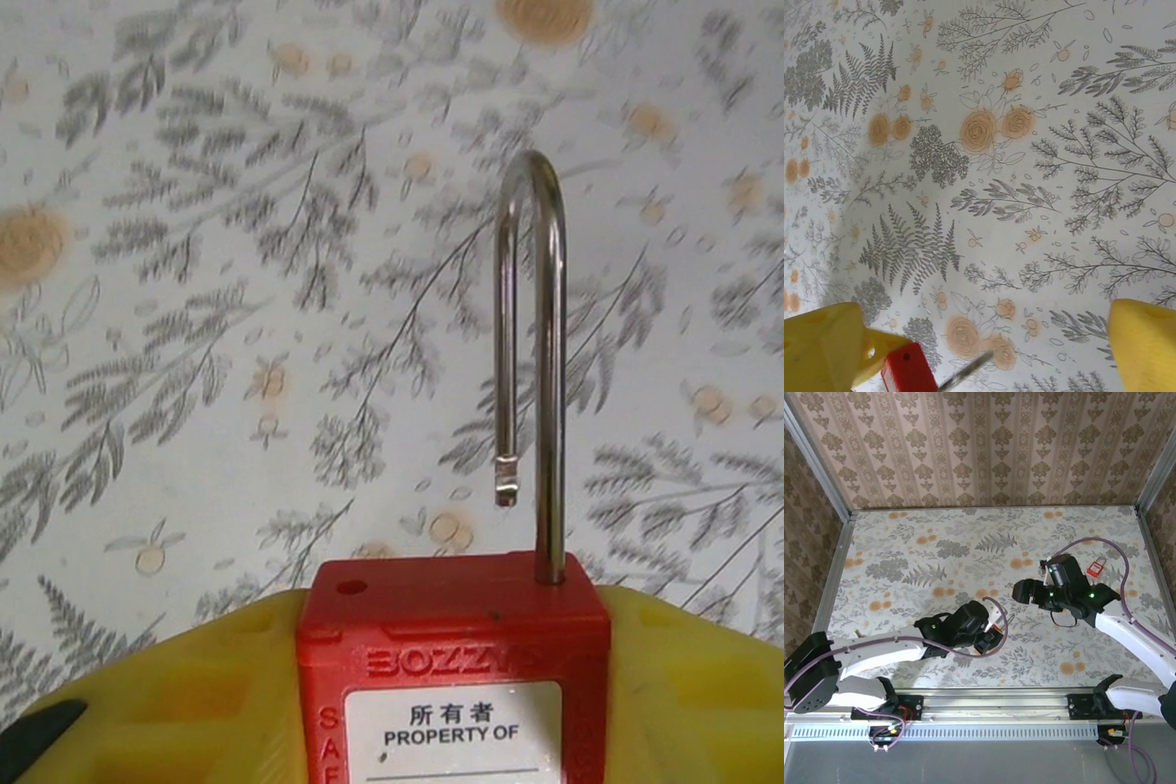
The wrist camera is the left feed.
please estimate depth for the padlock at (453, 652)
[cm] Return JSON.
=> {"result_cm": 7.4}
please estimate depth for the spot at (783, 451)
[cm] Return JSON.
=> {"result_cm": 20.4}
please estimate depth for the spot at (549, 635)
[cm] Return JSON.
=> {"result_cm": 7.4}
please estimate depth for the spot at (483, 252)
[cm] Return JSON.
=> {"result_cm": 22.4}
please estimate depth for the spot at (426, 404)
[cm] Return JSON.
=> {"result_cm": 20.8}
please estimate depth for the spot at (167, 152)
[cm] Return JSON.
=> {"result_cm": 23.5}
